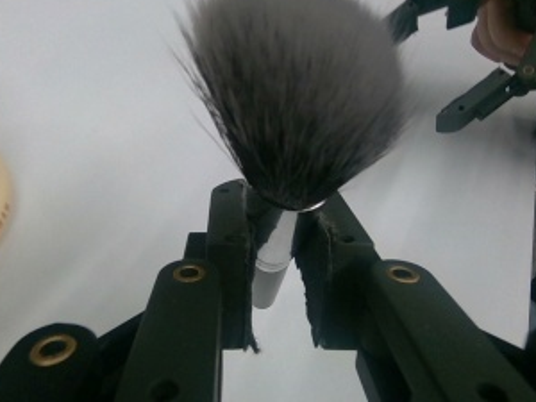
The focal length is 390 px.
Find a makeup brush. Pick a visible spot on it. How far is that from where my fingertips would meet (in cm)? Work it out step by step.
Where the fingertips would meet: pixel (272, 209), depth ≈ 11.2 cm
Makeup brush: pixel (293, 70), depth ≈ 6.8 cm
Forward = object depth - fingertip depth = 6.8 - 11.2 = -4.4 cm
Right of the fingertips ≈ 0.0 cm
Down from the fingertips ≈ -2.7 cm
Total distance = √(forward² + right² + down²) = √((-4.4)² + 0.0² + (-2.7)²) = 5.2 cm
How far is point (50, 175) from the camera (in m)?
0.23
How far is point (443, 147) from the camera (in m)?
0.32
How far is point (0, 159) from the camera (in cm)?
20.3
